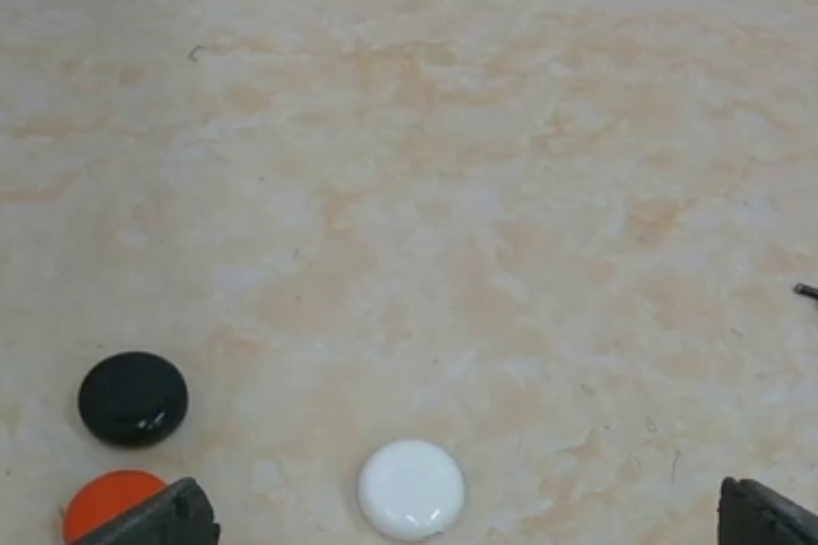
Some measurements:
the white disc seen at 412,491 how wide
A) 10.8cm B) 2.3cm C) 1.1cm D) 5.0cm
D) 5.0cm
Next, the distance between the white disc seen at 412,491 and the black disc seen at 135,401.
A) 65.3cm B) 13.5cm C) 29.7cm D) 6.1cm
B) 13.5cm
